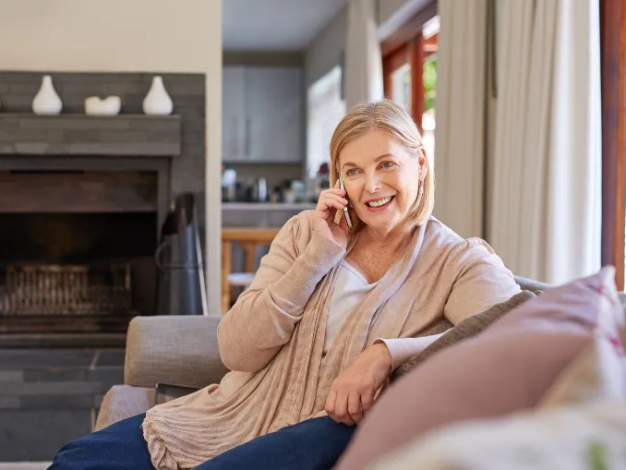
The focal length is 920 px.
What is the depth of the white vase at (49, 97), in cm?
365.8
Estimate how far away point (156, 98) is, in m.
3.707
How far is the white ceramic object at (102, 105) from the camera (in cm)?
368.9
